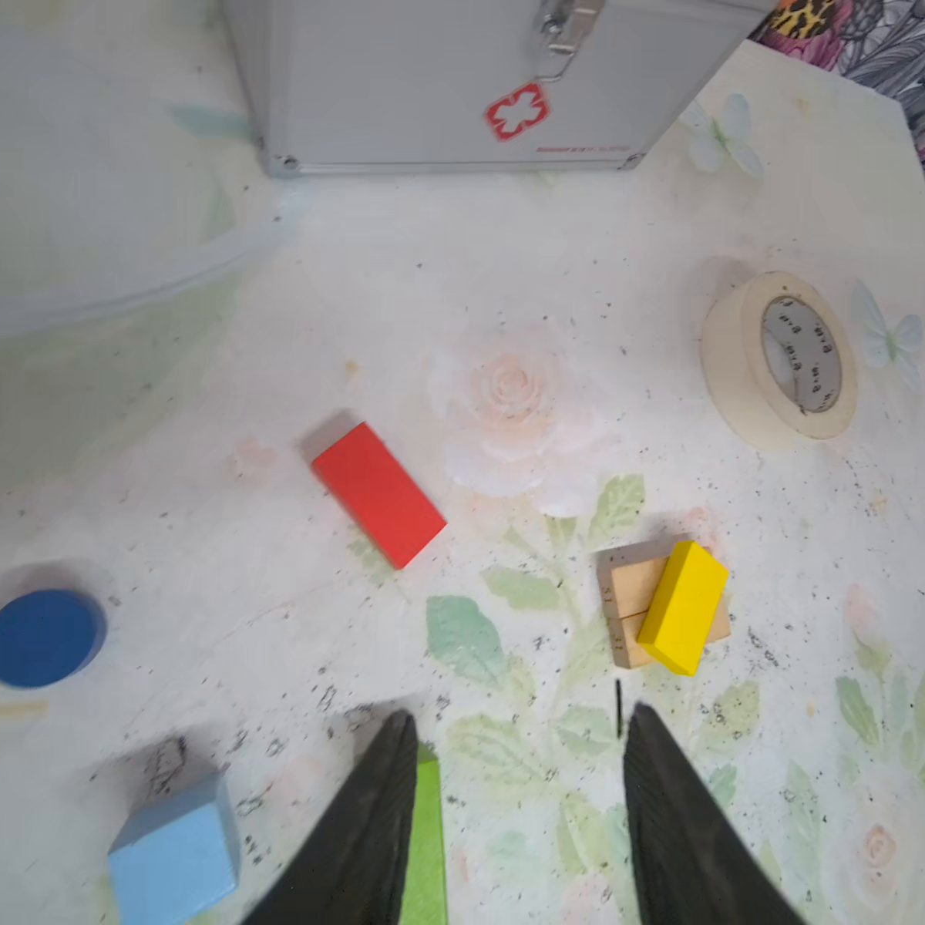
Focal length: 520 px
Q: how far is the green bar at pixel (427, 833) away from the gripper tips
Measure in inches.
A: 5.7 in.
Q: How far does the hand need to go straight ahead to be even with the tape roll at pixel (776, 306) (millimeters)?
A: 321 mm.
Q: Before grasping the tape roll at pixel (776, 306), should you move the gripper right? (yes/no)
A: Yes.
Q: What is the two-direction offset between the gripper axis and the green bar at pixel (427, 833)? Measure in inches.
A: Left: 1.4 in, then down: 5.1 in.
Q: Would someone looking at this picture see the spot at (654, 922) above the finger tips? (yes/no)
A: No.
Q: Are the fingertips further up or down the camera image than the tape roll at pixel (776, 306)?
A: Down.
